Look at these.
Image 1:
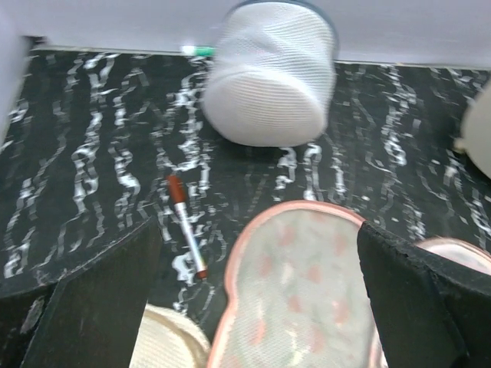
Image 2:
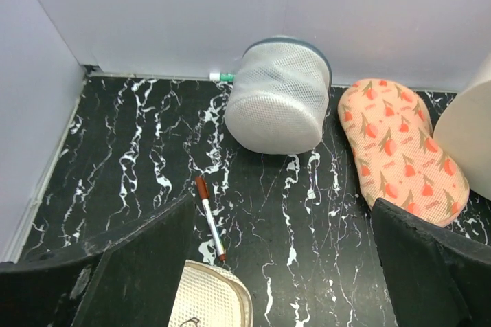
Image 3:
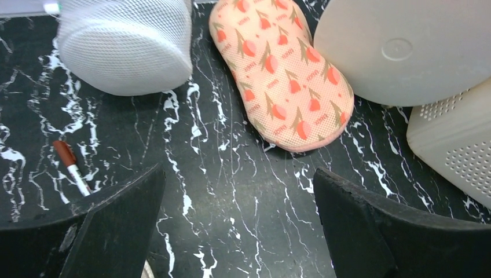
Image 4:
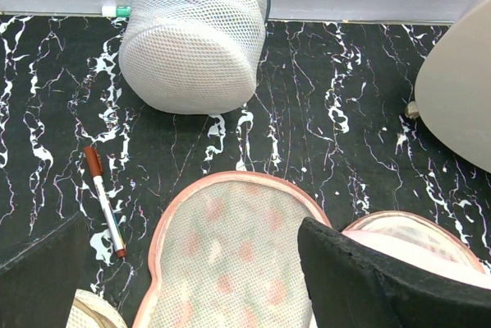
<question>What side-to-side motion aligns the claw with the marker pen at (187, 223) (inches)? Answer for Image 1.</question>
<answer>3.6 inches to the left</answer>
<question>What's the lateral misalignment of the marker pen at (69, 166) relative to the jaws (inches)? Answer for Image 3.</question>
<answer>8.9 inches to the left</answer>
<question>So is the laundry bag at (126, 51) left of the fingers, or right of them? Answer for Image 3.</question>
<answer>Left</answer>
